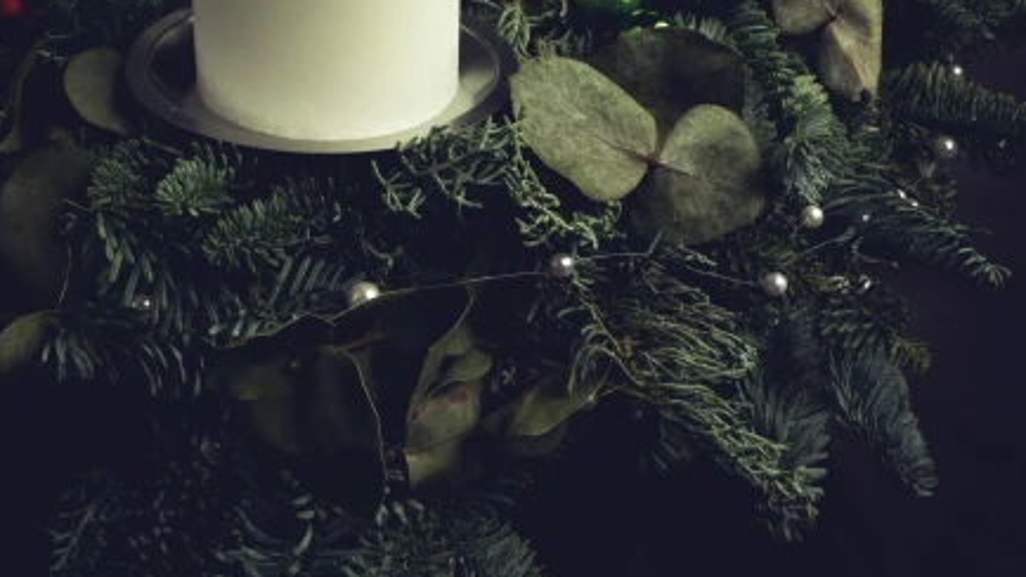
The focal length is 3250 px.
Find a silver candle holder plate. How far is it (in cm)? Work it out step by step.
Pixel: (199, 119)
Opposite edges: (128, 81), (502, 95)
Size in the image = sqrt((502 - 128)^2 + (95 - 81)^2) = 374 px
True size: about 9.5 cm
Distance from the camera = focal length * true size / size in the image = 3250 * 9.5 / 374 = 82.6 cm
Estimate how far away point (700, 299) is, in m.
0.797
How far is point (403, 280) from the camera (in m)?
0.799
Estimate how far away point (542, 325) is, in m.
0.798
